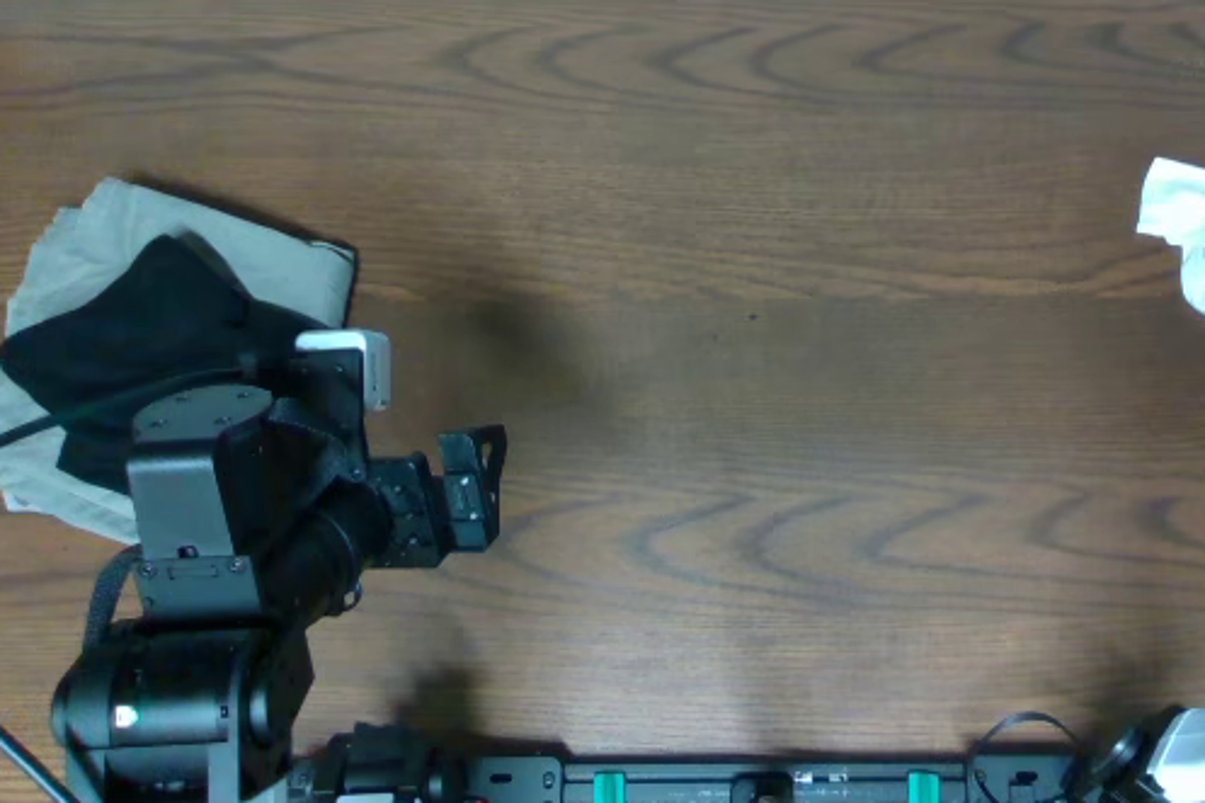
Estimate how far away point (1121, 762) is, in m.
0.708
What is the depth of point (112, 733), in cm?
42.1
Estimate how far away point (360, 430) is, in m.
0.686
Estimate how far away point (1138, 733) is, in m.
0.712
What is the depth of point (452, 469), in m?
0.594
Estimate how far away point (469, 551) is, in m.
0.604
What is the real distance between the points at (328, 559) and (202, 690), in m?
0.114
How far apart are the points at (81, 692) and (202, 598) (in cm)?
5.9
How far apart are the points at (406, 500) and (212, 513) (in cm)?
13.2
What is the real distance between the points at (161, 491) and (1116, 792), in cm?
58.7
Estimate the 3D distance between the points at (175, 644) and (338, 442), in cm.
17.6
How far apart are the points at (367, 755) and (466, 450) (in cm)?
24.5
